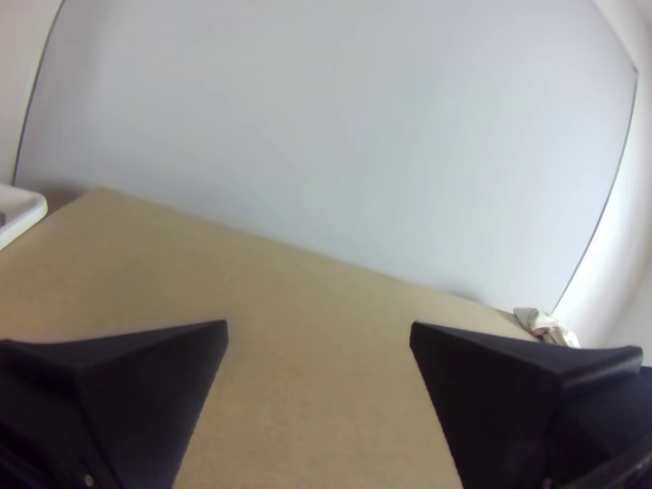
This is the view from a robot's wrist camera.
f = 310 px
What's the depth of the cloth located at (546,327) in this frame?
about 65.4 centimeters
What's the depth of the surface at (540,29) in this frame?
about 56.8 centimeters
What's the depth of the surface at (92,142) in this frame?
about 51.9 centimeters
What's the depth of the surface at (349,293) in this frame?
about 48.5 centimeters
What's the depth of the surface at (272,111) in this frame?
about 58.1 centimeters
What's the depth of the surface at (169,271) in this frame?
about 33.9 centimeters
